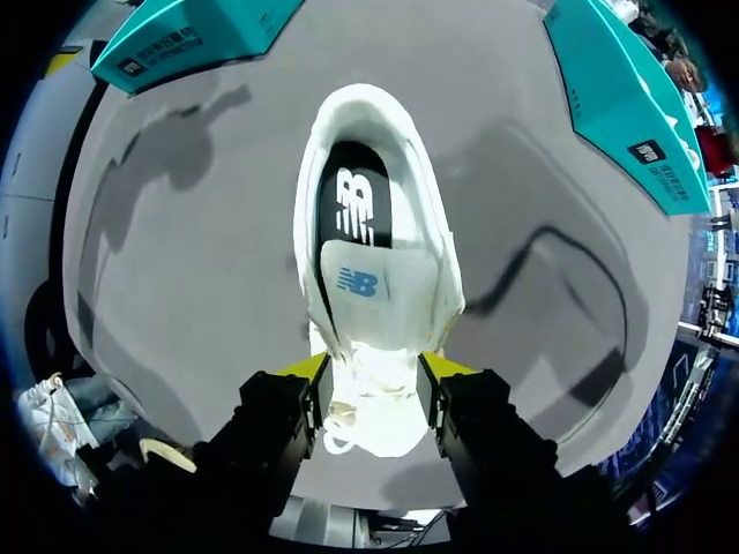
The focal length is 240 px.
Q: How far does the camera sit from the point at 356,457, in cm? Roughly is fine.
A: 23
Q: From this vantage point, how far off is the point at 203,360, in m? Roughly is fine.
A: 0.22
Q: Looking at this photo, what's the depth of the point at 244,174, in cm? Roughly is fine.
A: 21
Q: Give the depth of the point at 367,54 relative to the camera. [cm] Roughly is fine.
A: 20
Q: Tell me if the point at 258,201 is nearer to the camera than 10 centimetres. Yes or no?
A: no
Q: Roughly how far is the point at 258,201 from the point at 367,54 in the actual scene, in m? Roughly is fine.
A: 0.21
